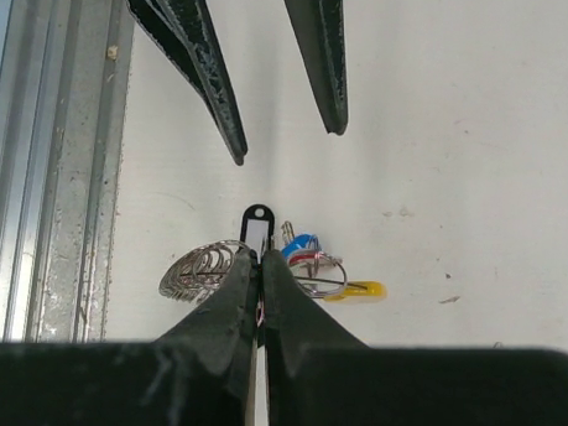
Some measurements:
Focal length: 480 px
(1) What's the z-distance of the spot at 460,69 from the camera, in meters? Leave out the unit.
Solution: 0.377
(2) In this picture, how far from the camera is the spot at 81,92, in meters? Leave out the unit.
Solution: 0.336
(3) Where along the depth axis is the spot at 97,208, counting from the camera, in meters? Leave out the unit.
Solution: 0.322
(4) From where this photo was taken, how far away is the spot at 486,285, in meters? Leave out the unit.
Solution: 0.346
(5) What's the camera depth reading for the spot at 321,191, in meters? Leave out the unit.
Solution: 0.343
